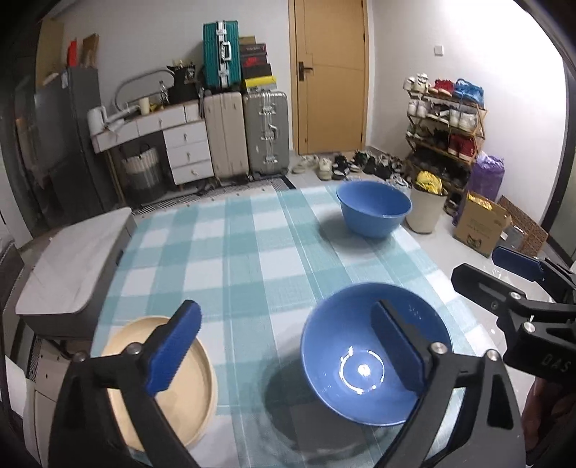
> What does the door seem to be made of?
The door seems to be made of wood.
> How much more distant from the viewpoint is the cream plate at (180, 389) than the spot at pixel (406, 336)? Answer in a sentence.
The difference in camera distance, the cream plate at (180, 389) minus the spot at pixel (406, 336), is 13.2 cm.
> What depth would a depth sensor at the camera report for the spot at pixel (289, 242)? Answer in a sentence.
The distance between the lens and the spot at pixel (289, 242) is 46.8 cm.
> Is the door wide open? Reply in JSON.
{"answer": "no"}
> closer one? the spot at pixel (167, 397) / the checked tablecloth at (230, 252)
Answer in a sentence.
In the depth comparison of the spot at pixel (167, 397) and the checked tablecloth at (230, 252), the closer one is the spot at pixel (167, 397).
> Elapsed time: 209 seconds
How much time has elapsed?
The elapsed time is 209 seconds.
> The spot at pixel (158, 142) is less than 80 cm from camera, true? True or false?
False.
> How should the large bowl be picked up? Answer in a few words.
Grip it gently by the rim.
